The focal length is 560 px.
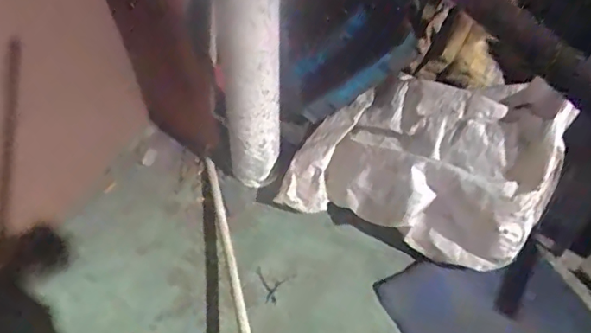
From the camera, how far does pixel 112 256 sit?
1.193m

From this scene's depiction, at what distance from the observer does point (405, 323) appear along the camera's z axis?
122.3cm

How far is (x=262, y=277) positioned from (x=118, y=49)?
63.9 centimetres

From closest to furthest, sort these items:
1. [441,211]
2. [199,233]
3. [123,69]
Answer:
[441,211] < [199,233] < [123,69]

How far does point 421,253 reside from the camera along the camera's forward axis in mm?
1189

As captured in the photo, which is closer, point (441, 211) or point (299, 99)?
point (441, 211)

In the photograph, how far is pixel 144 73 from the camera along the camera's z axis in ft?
4.453

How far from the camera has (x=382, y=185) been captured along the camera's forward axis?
1.106 metres

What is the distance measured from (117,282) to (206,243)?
0.651 ft

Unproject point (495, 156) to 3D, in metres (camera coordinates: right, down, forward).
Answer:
(0.364, -0.017, 1.007)

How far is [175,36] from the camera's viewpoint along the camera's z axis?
1328 millimetres

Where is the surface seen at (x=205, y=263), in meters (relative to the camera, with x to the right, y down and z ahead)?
(-0.193, 0.207, 1.187)

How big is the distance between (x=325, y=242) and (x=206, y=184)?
0.310 m

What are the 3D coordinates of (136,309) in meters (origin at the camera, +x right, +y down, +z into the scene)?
(-0.320, 0.288, 1.121)

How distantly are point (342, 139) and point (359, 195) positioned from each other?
0.123 meters

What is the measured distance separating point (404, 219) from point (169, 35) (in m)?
0.701

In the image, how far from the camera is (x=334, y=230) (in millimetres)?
1245

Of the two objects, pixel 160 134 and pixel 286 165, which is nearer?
pixel 286 165

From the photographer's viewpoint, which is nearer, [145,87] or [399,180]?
[399,180]

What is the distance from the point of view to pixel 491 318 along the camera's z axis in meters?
1.156

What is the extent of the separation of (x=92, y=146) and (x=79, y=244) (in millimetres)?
323

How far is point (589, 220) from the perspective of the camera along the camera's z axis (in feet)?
3.839

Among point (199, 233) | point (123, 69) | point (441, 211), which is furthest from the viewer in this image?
point (123, 69)
